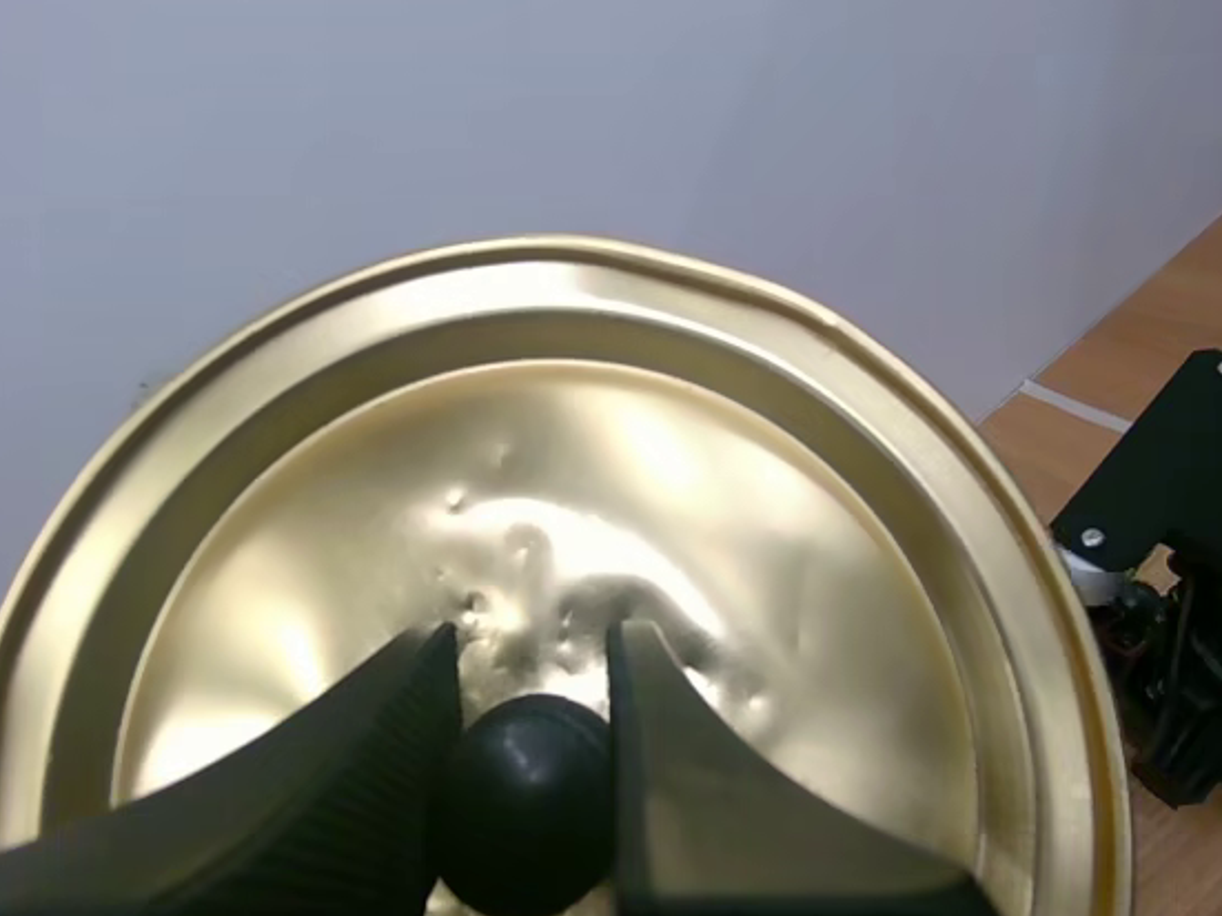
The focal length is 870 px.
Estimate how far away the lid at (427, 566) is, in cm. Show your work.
Physical span ~ 15.8 cm
Edges: (46, 528), (1087, 632)
Span in pixels = sqrt((1087 - 46)**2 + (632 - 528)**2) = 1046 px
Depth = focal length * physical span / span in pixels = 870 * 15.8 / 1046 = 13.1 cm
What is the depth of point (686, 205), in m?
0.431
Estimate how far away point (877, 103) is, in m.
0.465
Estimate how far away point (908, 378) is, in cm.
13.6
